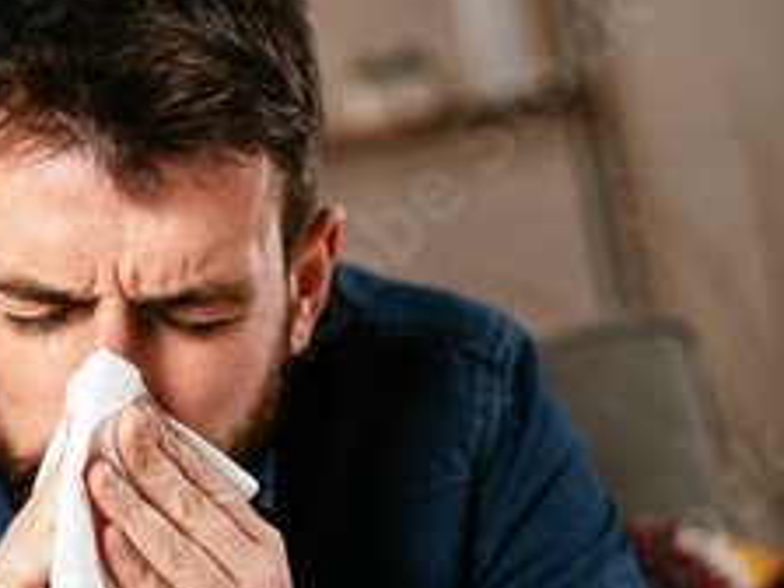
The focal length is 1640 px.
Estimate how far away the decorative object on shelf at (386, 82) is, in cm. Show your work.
Edge pixels: (340, 89), (444, 89)
Physical size ≈ 18.8 cm
Apparent size = 444 − 340 = 104 px
Depth = focal length × physical size / apparent size = 1640 × 18.8 / 104 = 296.5 cm
